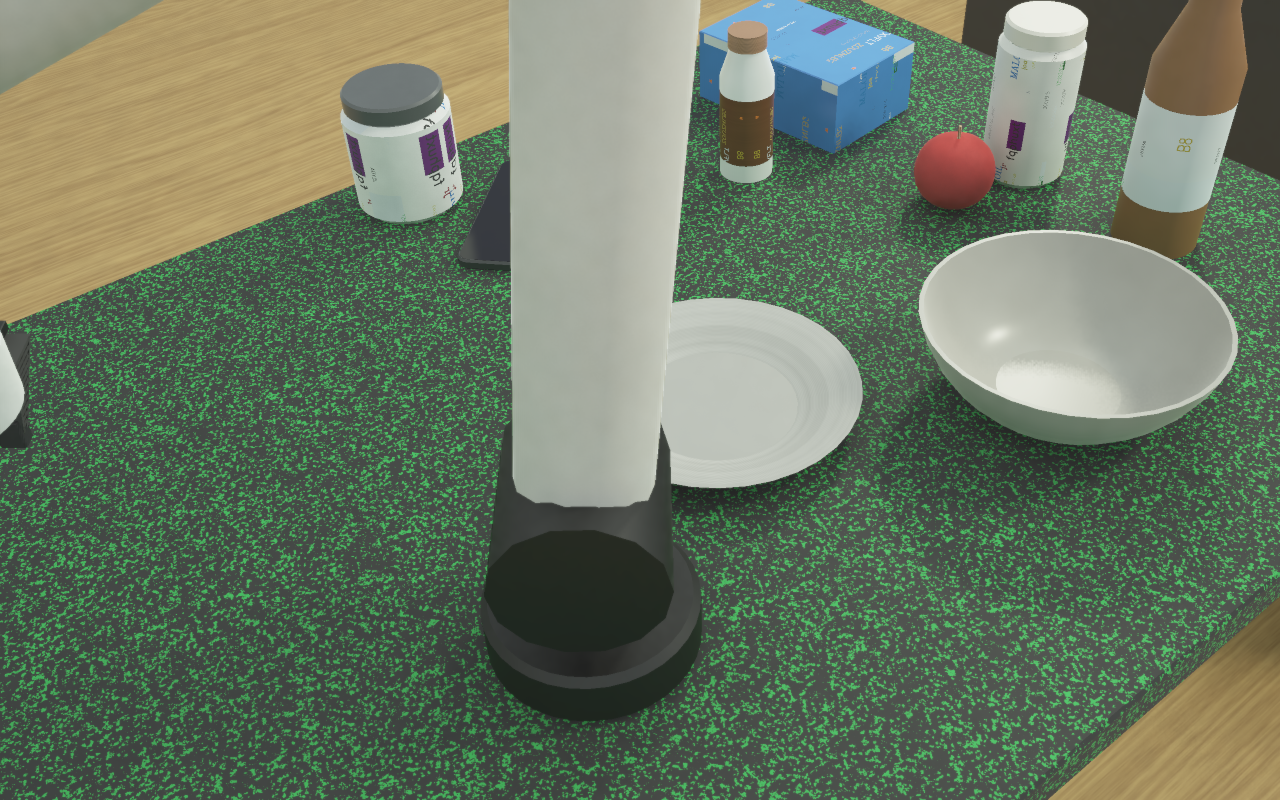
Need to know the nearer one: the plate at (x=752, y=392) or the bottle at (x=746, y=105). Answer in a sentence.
Of the bottle at (x=746, y=105) and the plate at (x=752, y=392), the one nearer the lens is the plate.
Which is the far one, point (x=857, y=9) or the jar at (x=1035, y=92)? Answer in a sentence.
Of point (x=857, y=9) and the jar at (x=1035, y=92), the one sitting further away is point (x=857, y=9).
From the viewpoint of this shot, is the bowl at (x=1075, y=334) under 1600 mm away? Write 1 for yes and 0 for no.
1
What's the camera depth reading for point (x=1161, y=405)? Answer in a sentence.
The image puts point (x=1161, y=405) at a depth of 776 mm.
